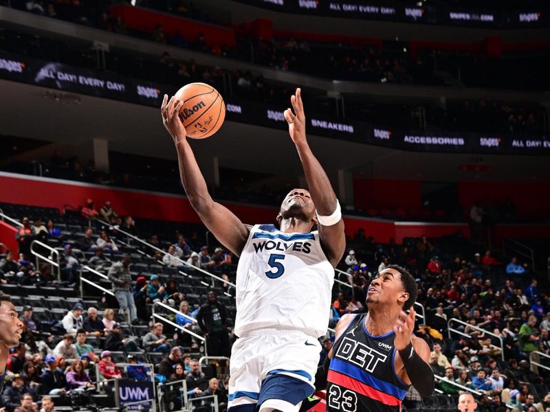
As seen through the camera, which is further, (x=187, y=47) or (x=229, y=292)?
(x=187, y=47)

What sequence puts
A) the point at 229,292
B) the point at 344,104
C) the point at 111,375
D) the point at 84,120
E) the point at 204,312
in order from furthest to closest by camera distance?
the point at 344,104
the point at 84,120
the point at 229,292
the point at 204,312
the point at 111,375

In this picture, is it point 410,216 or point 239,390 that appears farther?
point 410,216

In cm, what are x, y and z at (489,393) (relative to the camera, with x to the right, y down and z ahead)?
(415, 362, 1752)

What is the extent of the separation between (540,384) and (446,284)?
21.0ft

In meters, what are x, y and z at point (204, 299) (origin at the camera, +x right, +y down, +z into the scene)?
(-1.50, 1.99, 19.34)

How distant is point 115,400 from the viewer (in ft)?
41.8

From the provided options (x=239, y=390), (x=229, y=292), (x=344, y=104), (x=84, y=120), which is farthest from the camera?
(x=344, y=104)

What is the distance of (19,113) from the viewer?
26.1 meters

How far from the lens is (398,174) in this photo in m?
36.0

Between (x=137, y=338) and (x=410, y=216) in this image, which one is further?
(x=410, y=216)

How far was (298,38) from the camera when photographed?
34875 mm

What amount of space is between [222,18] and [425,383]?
29423 mm

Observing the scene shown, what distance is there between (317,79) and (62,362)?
69.7 feet

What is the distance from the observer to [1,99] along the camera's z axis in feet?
81.7

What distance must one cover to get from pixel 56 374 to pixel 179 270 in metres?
8.25

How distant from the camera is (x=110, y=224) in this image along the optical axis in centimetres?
2289

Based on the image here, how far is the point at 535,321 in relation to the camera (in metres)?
23.2

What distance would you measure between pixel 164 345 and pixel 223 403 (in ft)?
7.57

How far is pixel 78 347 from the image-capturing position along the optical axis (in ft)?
45.8

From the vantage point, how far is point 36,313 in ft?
50.8

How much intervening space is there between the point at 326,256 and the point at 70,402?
7873 millimetres

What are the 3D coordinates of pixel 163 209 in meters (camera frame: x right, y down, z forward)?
(-3.42, 0.12, 27.91)
